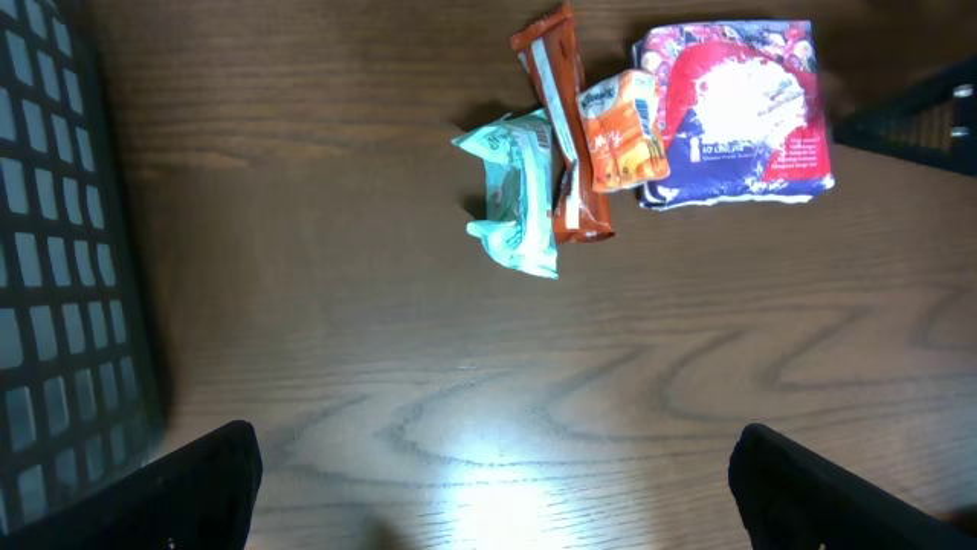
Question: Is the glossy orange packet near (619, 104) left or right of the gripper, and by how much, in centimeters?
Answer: About 8 cm to the right, I think.

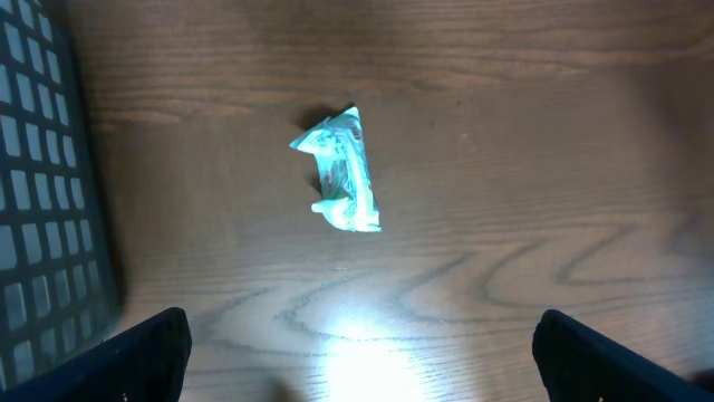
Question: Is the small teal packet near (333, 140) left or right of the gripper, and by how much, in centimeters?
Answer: About 3 cm to the left, I think.

